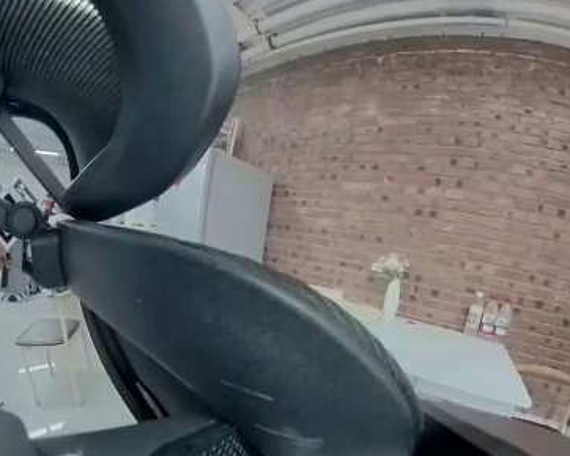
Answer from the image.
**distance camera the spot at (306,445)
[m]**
It's 0.054 m away.

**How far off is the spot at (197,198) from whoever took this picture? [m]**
Roughly 1.358 m from the viewpoint.

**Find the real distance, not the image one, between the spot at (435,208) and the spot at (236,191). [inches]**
I get 45.3 in.

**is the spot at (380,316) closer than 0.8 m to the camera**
no

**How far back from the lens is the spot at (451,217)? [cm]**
That's 106.2 cm.

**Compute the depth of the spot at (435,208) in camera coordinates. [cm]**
It's roughly 112.1 cm from the lens.

